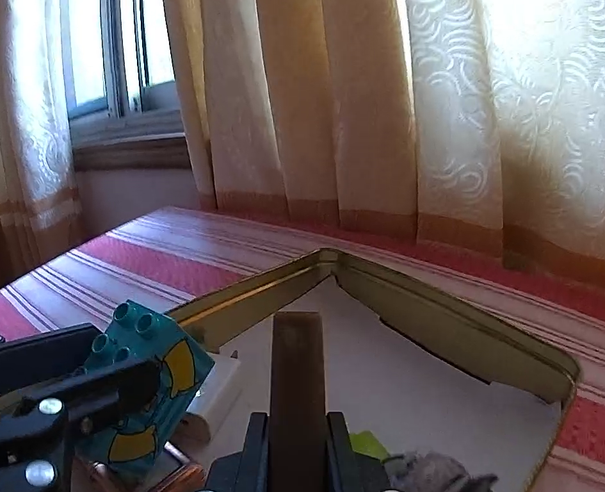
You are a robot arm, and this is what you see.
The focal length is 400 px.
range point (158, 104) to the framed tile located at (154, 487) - 80.6 centimetres.
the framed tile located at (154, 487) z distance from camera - 13.6 centimetres.
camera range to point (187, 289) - 34.9 centimetres.
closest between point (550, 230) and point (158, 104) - Point (550, 230).
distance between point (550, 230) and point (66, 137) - 91.1 centimetres.
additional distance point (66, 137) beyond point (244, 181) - 24.1 centimetres.
